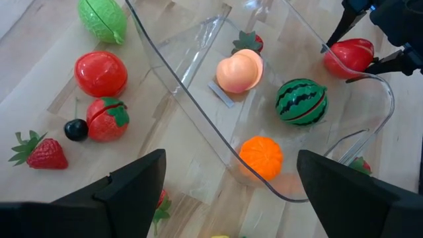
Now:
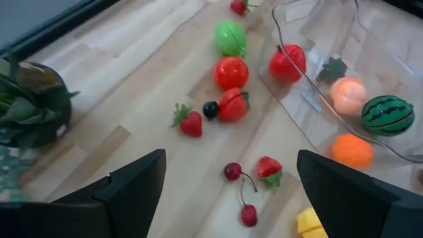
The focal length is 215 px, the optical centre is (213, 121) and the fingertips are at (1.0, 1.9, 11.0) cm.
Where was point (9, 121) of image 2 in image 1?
out of view
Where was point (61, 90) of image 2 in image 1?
out of view
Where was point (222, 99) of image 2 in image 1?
[88, 114]
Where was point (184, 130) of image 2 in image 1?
[37, 165]
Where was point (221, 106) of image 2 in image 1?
[88, 123]
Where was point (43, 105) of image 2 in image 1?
out of view
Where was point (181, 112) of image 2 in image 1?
[29, 143]
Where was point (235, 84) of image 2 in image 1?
[106, 92]
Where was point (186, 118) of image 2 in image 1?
[33, 151]
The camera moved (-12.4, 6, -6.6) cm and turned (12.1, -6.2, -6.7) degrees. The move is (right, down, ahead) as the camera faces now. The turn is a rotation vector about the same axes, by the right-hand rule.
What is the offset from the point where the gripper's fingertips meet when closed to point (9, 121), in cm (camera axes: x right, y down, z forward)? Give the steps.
Match in image 1: out of view, so can't triangulate
Depth by eye ~ 18.8 cm
Right of the camera ~ -18.1 cm
Down from the camera ~ 0.0 cm
From the fingertips = (right, down, depth) - fingertips = (-18.1, 0.0, 18.8) - (1.0, 1.9, 11.0) = (-19.1, -1.9, 7.8) cm
Between the fingers? no
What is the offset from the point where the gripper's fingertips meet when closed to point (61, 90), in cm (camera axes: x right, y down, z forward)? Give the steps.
Match in image 1: out of view, so can't triangulate
Depth by eye ~ 22.0 cm
Right of the camera ~ -15.7 cm
Down from the camera ~ -3.1 cm
From the fingertips = (right, down, depth) - fingertips = (-15.7, -3.1, 22.0) - (1.0, 1.9, 11.0) = (-16.7, -5.0, 11.0) cm
Between the fingers? no
